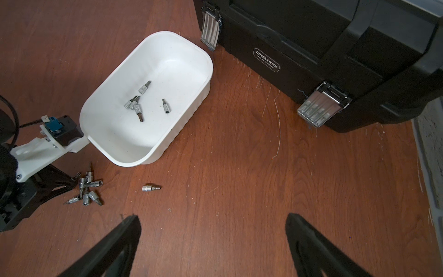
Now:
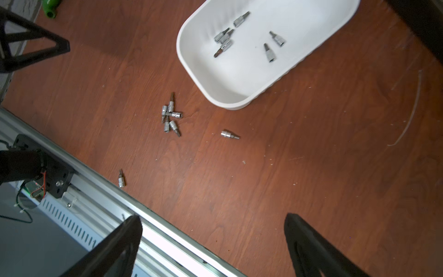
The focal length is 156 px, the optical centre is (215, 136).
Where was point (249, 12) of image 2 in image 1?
[150, 81]
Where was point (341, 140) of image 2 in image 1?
[241, 163]
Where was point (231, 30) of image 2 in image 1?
[138, 97]
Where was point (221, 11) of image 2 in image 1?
[124, 85]
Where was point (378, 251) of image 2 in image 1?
hidden
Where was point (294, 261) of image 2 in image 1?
on the gripper
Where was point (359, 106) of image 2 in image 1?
[246, 133]
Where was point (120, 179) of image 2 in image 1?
out of view
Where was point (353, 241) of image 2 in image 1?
[275, 249]
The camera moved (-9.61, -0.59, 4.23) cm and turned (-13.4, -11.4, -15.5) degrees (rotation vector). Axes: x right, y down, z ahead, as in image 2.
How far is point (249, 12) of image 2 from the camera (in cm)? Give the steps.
In image 1: (150, 81)
Lens distortion: small, but non-square pixels can throw off triangulation
Estimated depth ≈ 29.2 cm
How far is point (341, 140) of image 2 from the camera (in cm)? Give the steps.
In image 1: (241, 163)
Lens distortion: small
With the camera's turn undone = (241, 163) rotated by (13.4, 11.4, 15.5) degrees = (270, 137)
Parallax in x = 270 − 341 = -71 px
Pixels from centre = 270 − 215 = 55 px
Depth = (focal length × move right − pixels from centre × move ahead) / parallax = (156 × (-9.61) − 55 × 4.23) / (-71) = (-1499.16 − 232.65) / (-71) = -1731.81 / (-71) = 24.4 cm
